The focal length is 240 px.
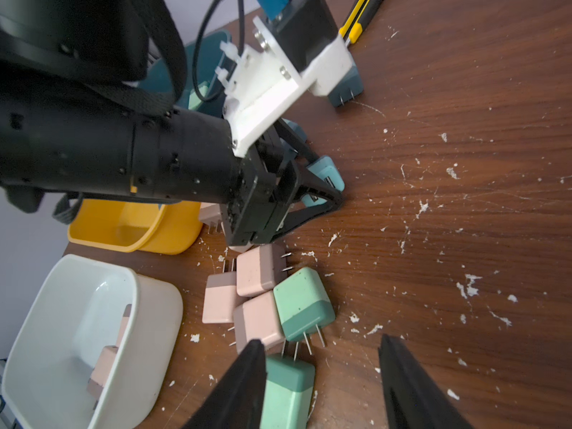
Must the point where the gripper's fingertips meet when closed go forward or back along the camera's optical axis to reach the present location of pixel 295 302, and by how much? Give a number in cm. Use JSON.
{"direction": "forward", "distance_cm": 11.7}

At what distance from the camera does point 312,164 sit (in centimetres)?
23.9

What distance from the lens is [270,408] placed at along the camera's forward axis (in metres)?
0.189

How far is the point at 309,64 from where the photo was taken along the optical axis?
0.470ft

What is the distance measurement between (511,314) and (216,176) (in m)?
0.220

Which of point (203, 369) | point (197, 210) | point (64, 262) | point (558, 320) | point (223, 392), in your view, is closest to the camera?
point (223, 392)

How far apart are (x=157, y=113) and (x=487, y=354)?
0.832 ft

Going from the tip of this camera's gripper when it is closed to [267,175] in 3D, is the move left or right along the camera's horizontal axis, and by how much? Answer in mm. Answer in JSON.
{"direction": "left", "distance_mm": 23}

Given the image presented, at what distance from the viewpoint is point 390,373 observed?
77mm

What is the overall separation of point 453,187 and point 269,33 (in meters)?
0.185

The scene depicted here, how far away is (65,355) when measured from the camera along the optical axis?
0.397 meters

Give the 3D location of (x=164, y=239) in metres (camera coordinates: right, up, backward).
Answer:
(-0.145, -0.029, -0.311)

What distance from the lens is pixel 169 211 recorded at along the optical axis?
0.305m

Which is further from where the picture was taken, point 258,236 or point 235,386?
point 258,236

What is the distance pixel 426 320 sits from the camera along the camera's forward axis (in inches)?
6.83

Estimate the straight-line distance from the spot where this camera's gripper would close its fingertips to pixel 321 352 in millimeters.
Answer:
132

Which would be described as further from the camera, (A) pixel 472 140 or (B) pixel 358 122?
(B) pixel 358 122

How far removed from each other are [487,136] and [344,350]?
0.720ft

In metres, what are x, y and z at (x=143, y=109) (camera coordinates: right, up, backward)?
(-0.078, 0.055, -0.145)

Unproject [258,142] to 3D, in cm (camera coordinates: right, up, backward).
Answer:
(-1.8, 4.7, -17.3)

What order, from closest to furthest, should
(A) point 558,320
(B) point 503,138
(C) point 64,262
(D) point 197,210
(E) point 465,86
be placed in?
(A) point 558,320
(B) point 503,138
(E) point 465,86
(D) point 197,210
(C) point 64,262

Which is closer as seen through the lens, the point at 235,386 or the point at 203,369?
the point at 235,386

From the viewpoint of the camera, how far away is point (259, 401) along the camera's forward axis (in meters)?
0.090

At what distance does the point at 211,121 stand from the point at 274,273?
0.139m

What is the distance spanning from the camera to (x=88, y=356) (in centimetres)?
39.1

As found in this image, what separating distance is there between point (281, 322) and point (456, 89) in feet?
0.915

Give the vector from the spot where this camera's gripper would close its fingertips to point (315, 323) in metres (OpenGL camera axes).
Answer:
(0.013, -0.033, -0.102)
